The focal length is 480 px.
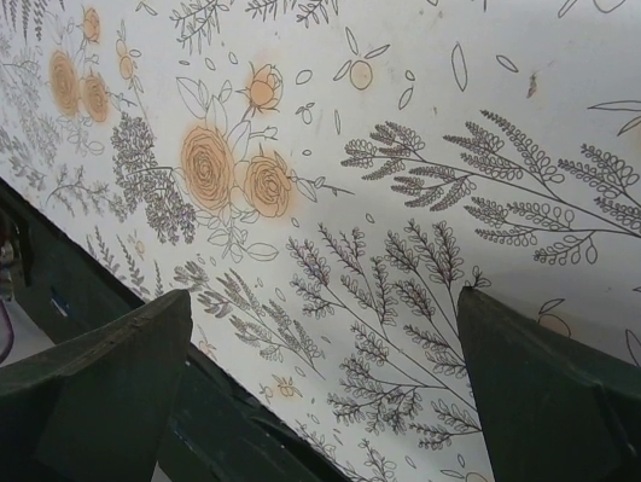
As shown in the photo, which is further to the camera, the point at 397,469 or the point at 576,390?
the point at 397,469

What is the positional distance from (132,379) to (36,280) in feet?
1.32

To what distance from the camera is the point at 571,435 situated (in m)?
0.08

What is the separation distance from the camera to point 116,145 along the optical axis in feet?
0.90

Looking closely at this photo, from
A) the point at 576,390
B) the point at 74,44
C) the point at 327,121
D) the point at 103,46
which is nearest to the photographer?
the point at 576,390

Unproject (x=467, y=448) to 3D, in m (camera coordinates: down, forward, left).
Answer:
(0.073, 0.166, -0.052)

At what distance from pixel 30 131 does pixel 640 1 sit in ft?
1.26

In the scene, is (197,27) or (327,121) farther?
(197,27)

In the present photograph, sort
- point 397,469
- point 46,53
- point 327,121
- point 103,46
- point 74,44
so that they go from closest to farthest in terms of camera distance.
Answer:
point 327,121 → point 397,469 → point 103,46 → point 74,44 → point 46,53

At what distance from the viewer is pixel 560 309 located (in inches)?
5.22

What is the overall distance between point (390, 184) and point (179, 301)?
0.08 m

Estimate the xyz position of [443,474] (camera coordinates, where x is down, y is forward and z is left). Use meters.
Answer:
(0.088, 0.177, -0.046)

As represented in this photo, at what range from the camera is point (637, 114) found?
0.358 feet

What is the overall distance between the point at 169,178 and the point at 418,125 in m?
0.15

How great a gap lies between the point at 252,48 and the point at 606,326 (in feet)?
0.51

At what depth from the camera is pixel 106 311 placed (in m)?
0.35

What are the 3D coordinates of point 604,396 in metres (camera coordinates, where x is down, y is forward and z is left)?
(0.023, 0.069, -0.042)

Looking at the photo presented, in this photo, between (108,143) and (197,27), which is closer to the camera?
(197,27)

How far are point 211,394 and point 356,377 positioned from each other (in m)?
0.12

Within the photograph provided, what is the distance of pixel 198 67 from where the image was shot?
209mm

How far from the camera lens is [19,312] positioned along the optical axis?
503mm

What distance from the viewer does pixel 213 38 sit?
7.81 inches

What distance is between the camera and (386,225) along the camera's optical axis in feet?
0.54
